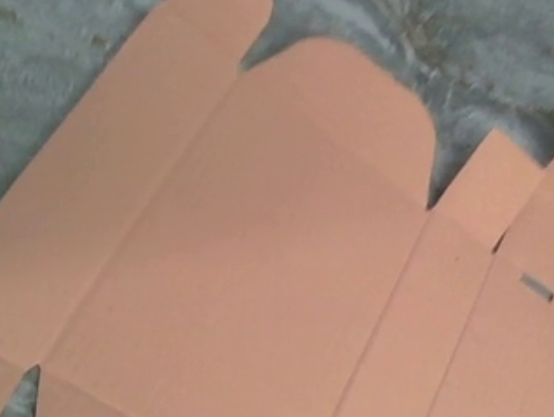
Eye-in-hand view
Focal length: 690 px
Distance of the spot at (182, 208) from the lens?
10.4 inches.
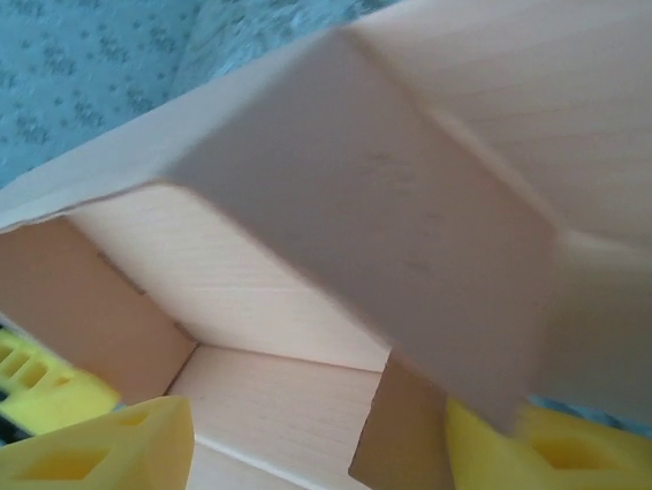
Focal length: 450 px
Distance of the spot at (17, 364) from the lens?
6.8 inches.
